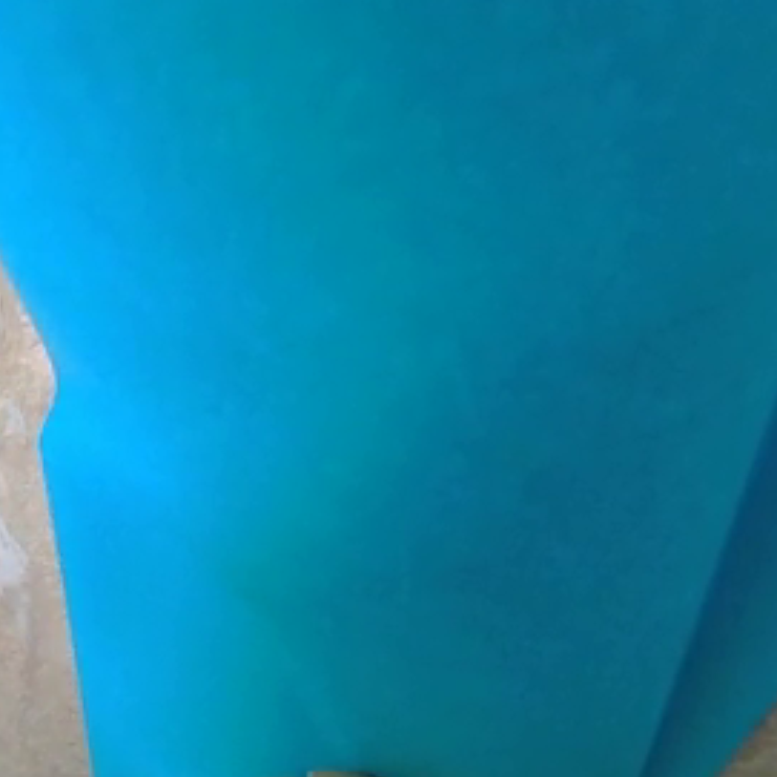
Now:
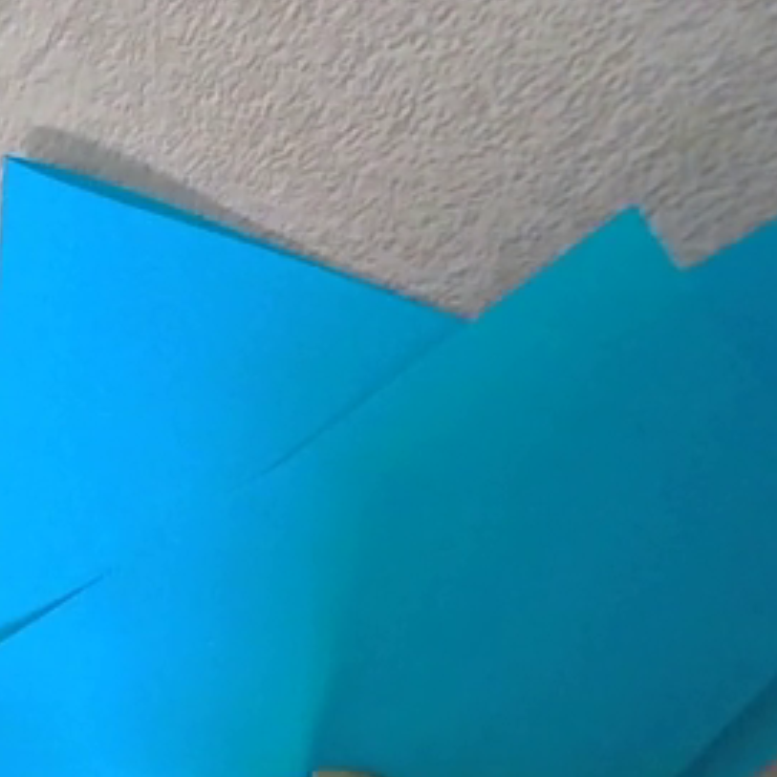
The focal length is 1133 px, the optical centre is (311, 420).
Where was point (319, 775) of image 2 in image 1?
moved
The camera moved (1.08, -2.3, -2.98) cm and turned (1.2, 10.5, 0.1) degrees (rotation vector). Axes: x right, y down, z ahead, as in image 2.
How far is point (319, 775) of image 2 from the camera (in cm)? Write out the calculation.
Match in image 1: it moved, so can't triangulate
Depth ≈ 9.0 cm
